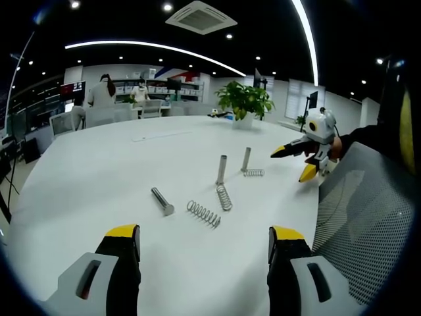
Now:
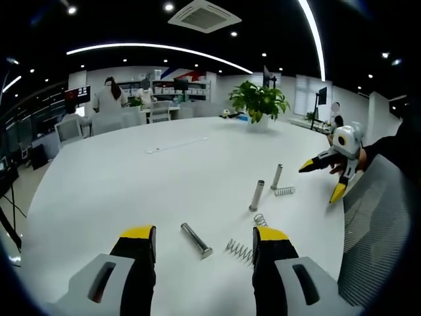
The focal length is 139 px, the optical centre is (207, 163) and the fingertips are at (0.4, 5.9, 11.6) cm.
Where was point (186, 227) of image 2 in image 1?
[155, 190]
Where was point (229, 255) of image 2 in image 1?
[190, 214]
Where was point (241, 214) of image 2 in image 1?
[206, 186]
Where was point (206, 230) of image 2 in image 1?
[172, 194]
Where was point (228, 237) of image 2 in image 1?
[189, 199]
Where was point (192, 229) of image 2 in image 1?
[160, 192]
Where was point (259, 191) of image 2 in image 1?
[223, 165]
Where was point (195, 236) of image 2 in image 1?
[161, 197]
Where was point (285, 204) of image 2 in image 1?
[254, 183]
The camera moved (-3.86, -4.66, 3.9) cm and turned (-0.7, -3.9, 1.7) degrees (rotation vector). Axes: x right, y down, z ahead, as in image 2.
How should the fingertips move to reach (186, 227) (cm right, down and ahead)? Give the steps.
Same point in image 1: (155, 190)
Lens distortion: too large to triangulate
Estimated depth ≈ 17.9 cm
Right of the camera ≈ -3.0 cm
Down from the camera ≈ 9.0 cm
Offset = (right, down, depth) - fingertips = (-3.0, 9.0, 17.9) - (0.4, 5.9, 11.6) = (-3.4, 3.1, 6.3) cm
Would closing now pinch that exact spot? no
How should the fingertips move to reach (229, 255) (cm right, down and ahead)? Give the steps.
Same point in image 1: (190, 214)
Lens distortion: too large to triangulate
Estimated depth ≈ 15.1 cm
Right of the camera ≈ 2.9 cm
Down from the camera ≈ 11.9 cm
Offset = (right, down, depth) - fingertips = (2.9, 11.9, 15.1) - (0.4, 5.9, 11.6) = (2.5, 6.0, 3.5) cm
Would closing now pinch that exact spot? no
